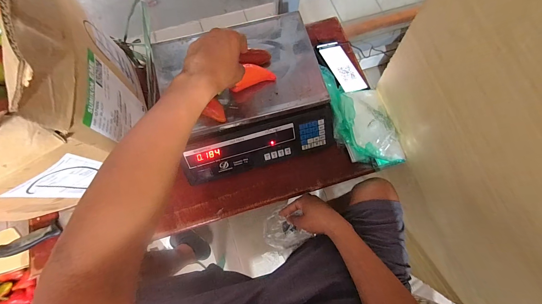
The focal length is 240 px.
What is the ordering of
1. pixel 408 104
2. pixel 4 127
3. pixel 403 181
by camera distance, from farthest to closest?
pixel 403 181
pixel 408 104
pixel 4 127

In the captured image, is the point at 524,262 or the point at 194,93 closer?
the point at 194,93

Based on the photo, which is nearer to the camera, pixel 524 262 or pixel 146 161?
pixel 146 161

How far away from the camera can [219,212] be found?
0.55m

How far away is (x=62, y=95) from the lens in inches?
12.11

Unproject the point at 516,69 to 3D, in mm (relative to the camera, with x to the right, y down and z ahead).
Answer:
(265, -89, 261)

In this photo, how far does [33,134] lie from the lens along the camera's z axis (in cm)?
28.1

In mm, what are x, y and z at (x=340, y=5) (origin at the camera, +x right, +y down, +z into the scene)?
(401, -839, 1387)

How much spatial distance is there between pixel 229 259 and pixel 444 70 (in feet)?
2.91

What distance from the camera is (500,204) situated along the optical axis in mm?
344

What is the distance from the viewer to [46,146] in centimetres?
30.2

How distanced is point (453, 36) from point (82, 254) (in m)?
0.48

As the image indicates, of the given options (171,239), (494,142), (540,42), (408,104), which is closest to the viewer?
(540,42)

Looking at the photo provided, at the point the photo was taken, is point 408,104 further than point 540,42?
Yes

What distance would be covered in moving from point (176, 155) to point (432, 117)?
0.43m

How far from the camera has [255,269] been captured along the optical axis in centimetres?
92.2

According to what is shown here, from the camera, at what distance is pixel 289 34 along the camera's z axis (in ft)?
1.77

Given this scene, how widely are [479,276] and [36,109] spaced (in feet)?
2.42

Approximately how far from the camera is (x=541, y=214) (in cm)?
28.8

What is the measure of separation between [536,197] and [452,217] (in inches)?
8.26

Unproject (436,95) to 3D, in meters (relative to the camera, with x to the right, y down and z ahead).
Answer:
(0.277, -0.095, 0.403)

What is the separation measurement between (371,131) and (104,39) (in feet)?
1.90

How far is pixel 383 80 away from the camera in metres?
0.56
